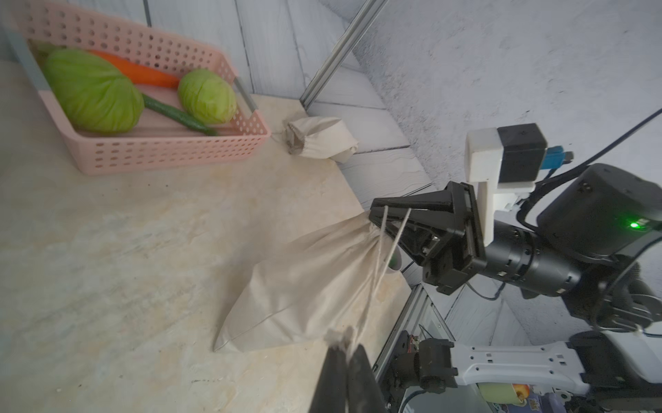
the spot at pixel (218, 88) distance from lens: 42.6 centimeters
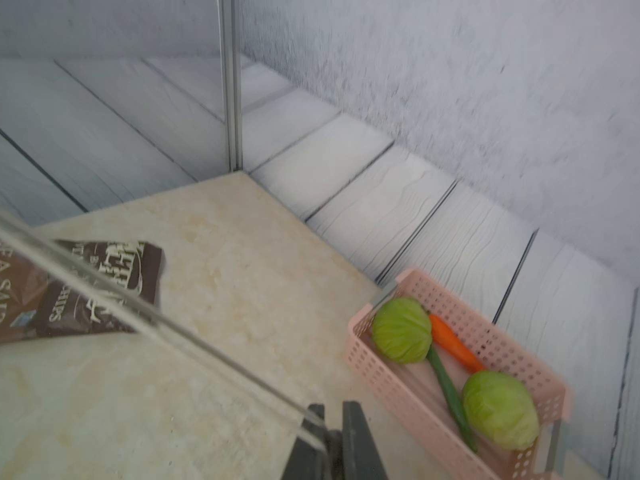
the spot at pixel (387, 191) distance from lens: 65.8 centimeters
